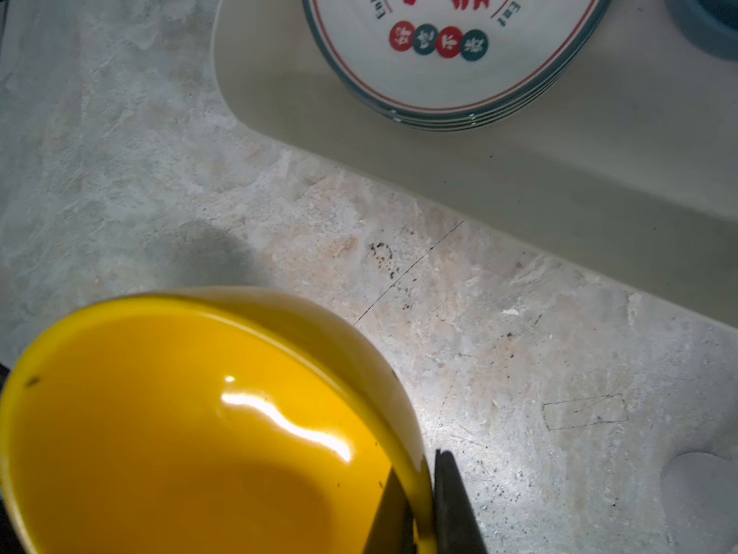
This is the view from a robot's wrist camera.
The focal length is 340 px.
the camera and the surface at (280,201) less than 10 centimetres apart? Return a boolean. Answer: false
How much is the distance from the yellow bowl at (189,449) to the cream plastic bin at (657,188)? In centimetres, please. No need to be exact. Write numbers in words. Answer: twenty-seven centimetres
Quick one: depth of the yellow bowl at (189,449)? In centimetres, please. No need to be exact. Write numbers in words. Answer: thirteen centimetres
